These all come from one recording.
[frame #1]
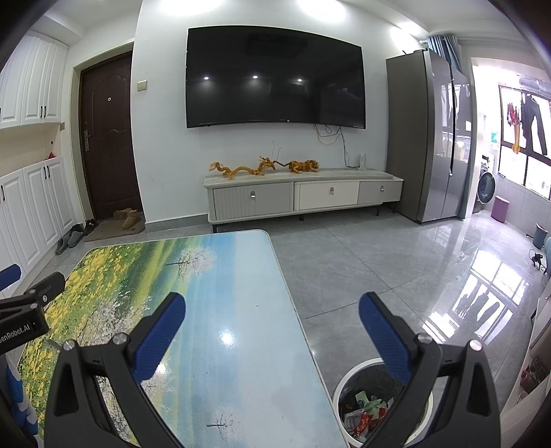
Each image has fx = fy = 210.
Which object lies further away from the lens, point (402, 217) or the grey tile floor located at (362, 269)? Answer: point (402, 217)
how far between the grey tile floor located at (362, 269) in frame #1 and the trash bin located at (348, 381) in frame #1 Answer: 86.7 cm
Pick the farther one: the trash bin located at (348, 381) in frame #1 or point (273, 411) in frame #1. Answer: the trash bin located at (348, 381) in frame #1
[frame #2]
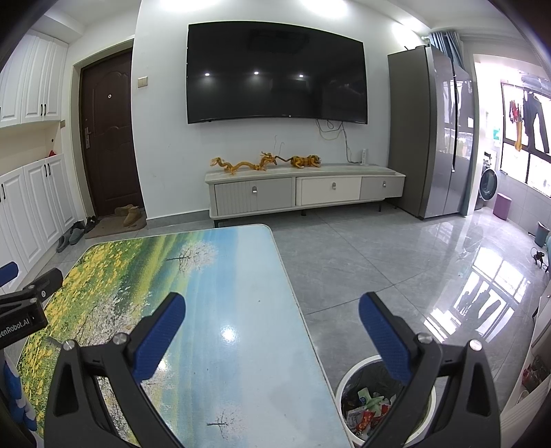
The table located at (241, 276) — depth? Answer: 38.7 cm
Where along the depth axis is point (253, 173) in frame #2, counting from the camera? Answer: 146.8 cm
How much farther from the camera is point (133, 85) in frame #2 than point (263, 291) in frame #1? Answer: 71.0 cm
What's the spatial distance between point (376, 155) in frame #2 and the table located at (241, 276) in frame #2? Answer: 206.4 cm
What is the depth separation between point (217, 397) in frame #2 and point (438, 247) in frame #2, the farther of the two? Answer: 106.8 cm
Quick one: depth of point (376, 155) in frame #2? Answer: 188.9 cm
